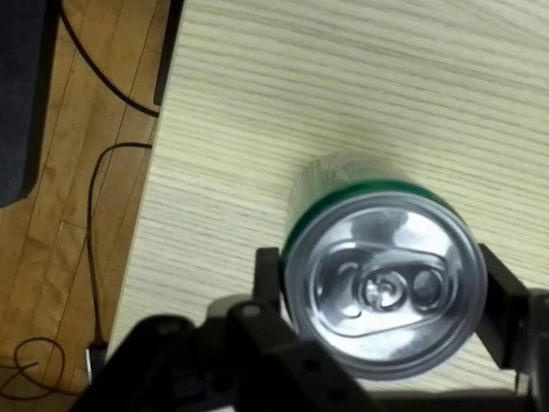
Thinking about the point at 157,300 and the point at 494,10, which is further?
the point at 157,300

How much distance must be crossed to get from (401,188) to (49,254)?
106.2cm

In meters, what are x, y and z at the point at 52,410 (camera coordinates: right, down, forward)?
(-0.497, 0.458, 1.163)

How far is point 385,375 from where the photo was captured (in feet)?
0.490

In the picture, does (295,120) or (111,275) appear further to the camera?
(111,275)

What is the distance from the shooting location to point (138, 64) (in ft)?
3.280

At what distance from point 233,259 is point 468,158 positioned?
12.5 cm

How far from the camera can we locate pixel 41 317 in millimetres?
1112

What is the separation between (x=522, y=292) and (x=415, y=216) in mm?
33

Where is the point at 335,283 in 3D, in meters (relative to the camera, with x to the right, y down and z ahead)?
(0.017, 0.022, 0.149)

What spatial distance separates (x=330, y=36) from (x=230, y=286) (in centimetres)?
13.2

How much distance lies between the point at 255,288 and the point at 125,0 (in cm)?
96.3

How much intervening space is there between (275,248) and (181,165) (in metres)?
0.116

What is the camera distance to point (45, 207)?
1058mm

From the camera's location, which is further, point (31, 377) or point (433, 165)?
point (31, 377)

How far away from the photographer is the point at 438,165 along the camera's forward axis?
0.832ft

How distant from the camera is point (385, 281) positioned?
0.148 metres

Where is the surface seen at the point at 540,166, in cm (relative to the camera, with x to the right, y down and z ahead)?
(12.6, -1.9, 25.1)

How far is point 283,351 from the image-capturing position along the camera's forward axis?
10.0cm

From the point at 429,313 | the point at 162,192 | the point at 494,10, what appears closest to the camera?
the point at 429,313

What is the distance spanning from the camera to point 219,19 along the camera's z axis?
24.4cm

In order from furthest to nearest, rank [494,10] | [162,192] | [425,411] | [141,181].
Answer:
1. [141,181]
2. [162,192]
3. [494,10]
4. [425,411]

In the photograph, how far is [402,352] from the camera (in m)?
0.149
